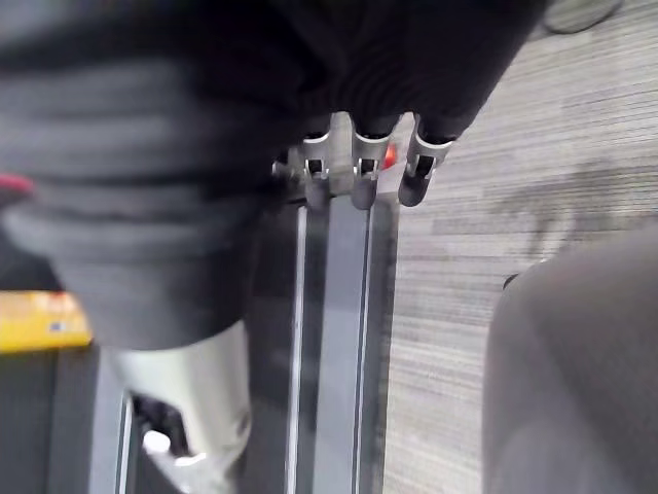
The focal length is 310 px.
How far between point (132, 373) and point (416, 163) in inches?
5.54

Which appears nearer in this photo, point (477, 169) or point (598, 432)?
point (598, 432)

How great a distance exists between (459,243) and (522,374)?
0.488 m

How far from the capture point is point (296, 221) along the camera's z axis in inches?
27.16

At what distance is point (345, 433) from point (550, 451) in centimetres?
48.3

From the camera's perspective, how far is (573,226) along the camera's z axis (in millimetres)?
527

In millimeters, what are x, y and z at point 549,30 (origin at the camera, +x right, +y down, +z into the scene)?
(419, -420, 563)

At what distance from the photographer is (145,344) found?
0.229 ft

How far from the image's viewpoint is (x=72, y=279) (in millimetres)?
61

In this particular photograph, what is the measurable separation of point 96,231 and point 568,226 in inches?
26.18

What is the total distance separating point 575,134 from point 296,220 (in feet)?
1.741

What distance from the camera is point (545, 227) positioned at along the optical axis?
1.798ft

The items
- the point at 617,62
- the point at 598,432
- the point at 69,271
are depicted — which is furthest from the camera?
the point at 617,62

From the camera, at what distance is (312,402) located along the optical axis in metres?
0.621

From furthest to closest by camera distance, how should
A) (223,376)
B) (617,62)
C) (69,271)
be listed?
1. (617,62)
2. (223,376)
3. (69,271)

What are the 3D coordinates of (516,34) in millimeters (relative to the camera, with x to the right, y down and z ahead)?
(39, -45, 62)

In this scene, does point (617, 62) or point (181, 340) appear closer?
point (181, 340)

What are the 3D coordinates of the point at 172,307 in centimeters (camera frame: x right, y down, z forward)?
(-3.1, 1.0, 6.5)

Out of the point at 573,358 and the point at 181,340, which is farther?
the point at 573,358

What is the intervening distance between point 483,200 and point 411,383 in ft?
1.308

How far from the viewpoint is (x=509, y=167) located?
1.927 ft

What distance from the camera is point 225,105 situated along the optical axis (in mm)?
47

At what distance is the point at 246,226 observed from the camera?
0.062 m
